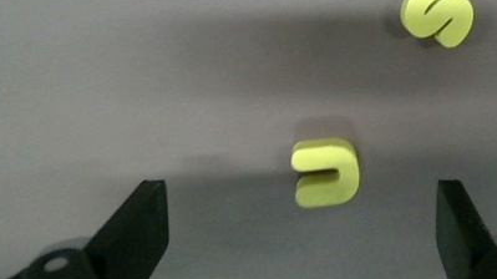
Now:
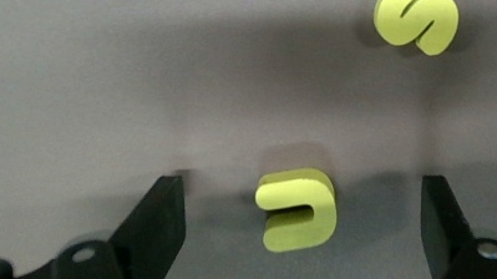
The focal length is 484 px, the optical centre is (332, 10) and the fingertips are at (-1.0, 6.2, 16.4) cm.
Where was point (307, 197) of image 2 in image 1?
[334, 162]
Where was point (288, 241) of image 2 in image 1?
[316, 198]
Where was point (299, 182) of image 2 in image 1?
[329, 149]
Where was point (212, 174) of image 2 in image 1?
[252, 142]
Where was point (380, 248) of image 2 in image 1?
[394, 208]
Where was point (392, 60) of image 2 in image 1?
[414, 49]
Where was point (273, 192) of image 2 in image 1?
[306, 156]
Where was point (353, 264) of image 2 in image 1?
[369, 221]
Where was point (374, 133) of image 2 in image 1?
[394, 111]
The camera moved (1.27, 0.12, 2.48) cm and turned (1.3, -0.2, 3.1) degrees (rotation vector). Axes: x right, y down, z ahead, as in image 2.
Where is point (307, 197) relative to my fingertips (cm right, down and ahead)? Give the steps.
Match in image 1: (334, 162)
Lens distortion: small
With the camera's turn undone = (334, 162) rotated by (-1.3, 0.2, -3.1) degrees = (344, 174)
Disparity in x = 344 − 307 = 37 px
Pixels from centre = 344 − 332 = 12 px
Depth = (focal length × move right − pixels from centre × move ahead) ÷ disparity = (484 × 1.27 − 12 × 2.48) ÷ 37 = (614.68 − 29.76) ÷ 37 = 584.92 ÷ 37 = 15.8 cm
Right of the camera = (x − centre x) × depth ÷ focal length = (307 − 332) × 15.8 ÷ 484 = -0.8 cm
Down from the camera = (y − centre y) × depth ÷ focal length = (197 − 10) × 15.8 ÷ 484 = 6.1 cm
Offset = (right, down, depth) − fingertips = (-0.8, 6.1, 15.8) − (-1.0, 6.2, 16.4) = (0.2, -0.1, -0.6) cm
Would the fingertips close on that exact spot? yes
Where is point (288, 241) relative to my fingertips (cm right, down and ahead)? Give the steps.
Match in image 1: (316, 198)
Lens distortion: small
With the camera's turn undone = (316, 198) rotated by (-1.3, 0.2, -3.1) degrees = (328, 211)
Disparity in x = 328 − 288 = 40 px
Pixels from centre = 328 − 332 = -4 px
Depth = (focal length × move right − pixels from centre × move ahead) ÷ disparity = (484 × 1.27 − (-4) × 2.48) ÷ 40 = (614.68 − (-9.92)) ÷ 40 = 624.6 ÷ 40 = 15.6 cm
Right of the camera = (x − centre x) × depth ÷ focal length = (288 − 332) × 15.6 ÷ 484 = -1.4 cm
Down from the camera = (y − centre y) × depth ÷ focal length = (241 − 10) × 15.6 ÷ 484 = 7.4 cm
Offset = (right, down, depth) − fingertips = (-1.4, 7.4, 15.6) − (-1.0, 6.2, 16.4) = (-0.4, 1.2, -0.8) cm
Would the fingertips close on that exact spot? maybe
